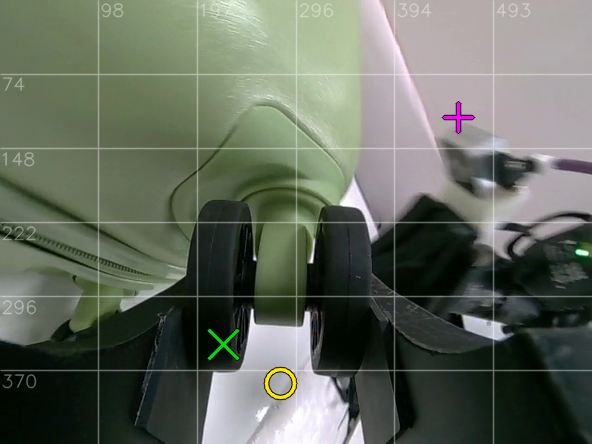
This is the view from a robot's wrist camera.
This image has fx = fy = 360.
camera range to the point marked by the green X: 4 inches
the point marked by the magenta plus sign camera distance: 25 inches
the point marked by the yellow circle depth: 15 inches
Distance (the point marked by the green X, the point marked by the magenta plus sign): 26 inches
